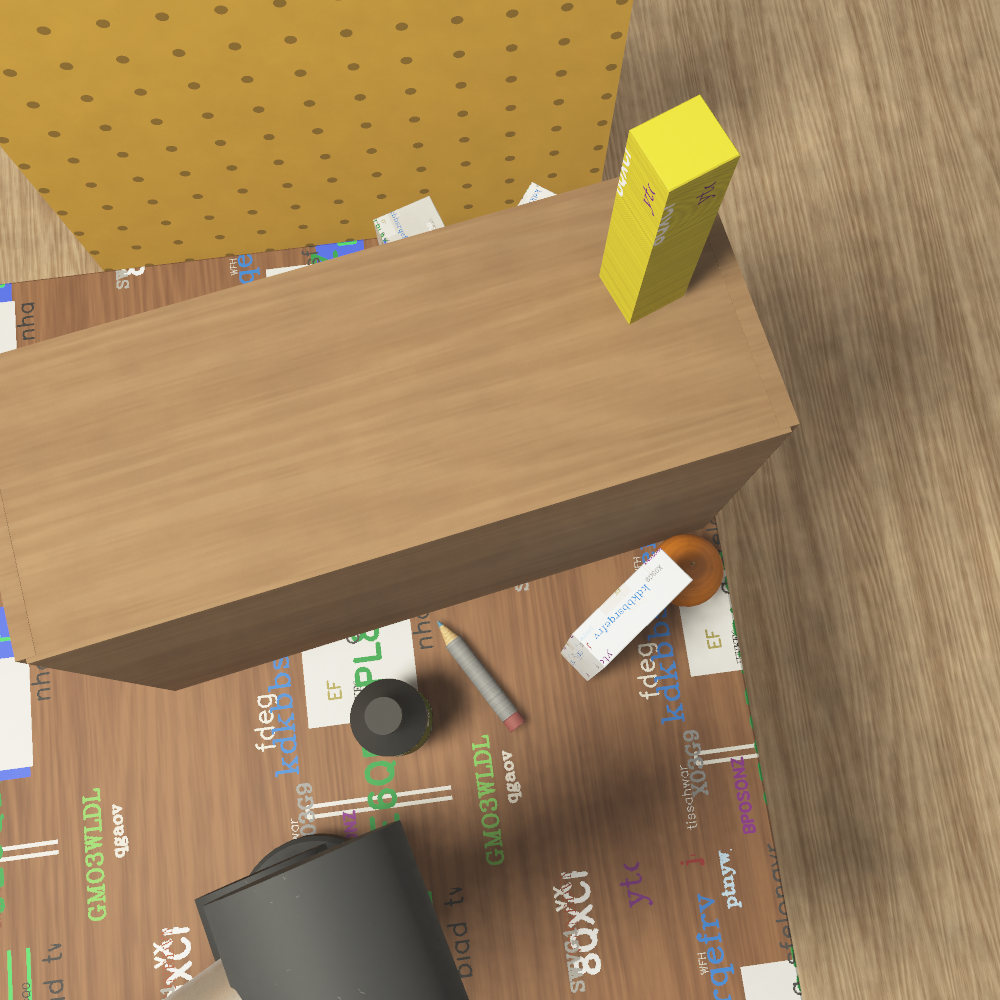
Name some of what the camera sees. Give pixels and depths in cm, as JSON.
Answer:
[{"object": "box", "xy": [625, 614], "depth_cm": 86.1}, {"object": "bottle", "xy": [391, 718], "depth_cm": 88.9}]

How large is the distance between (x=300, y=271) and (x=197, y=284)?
394 millimetres

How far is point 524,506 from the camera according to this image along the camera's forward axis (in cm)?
72.8

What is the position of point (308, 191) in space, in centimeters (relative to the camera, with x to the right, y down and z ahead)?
(-25.5, -41.1, 147.8)

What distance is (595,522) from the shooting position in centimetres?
84.5

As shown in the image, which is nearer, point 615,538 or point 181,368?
point 181,368

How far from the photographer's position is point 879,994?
171.8cm

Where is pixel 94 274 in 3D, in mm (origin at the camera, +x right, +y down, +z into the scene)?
(-409, -228, 1119)

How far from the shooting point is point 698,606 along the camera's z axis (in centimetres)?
104.4

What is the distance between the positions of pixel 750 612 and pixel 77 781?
3.818ft

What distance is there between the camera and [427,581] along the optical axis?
2.854 ft

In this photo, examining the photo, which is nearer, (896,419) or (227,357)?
(227,357)

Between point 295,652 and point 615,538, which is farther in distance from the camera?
point 295,652

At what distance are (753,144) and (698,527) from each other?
1.24 meters

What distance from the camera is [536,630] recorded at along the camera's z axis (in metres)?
1.04

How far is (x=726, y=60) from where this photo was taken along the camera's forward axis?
6.816 ft

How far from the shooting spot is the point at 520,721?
1.00 metres

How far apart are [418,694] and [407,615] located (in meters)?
0.10
